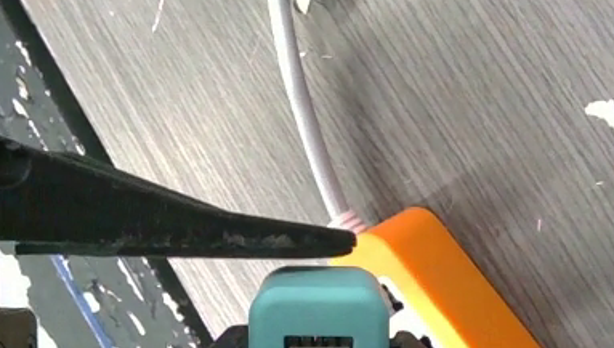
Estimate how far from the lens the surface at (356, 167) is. ~242 mm.
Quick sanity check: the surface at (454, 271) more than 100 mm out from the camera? Yep.
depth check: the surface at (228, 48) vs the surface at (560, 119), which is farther The surface at (228, 48).
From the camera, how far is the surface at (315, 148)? ~234 mm.
